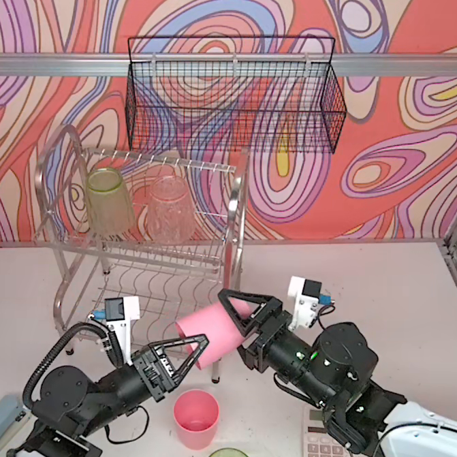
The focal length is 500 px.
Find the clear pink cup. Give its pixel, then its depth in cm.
(169, 203), 81.2 cm
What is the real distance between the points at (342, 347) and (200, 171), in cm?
67.1
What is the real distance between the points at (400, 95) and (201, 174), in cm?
44.1
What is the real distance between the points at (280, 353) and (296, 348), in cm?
2.2
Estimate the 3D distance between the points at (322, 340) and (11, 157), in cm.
82.2
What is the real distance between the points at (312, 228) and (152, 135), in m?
0.46
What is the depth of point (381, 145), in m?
1.09
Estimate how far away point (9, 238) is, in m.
1.26
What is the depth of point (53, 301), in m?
0.94
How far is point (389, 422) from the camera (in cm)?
58.7
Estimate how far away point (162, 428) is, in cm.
92.0
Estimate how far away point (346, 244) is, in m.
1.27
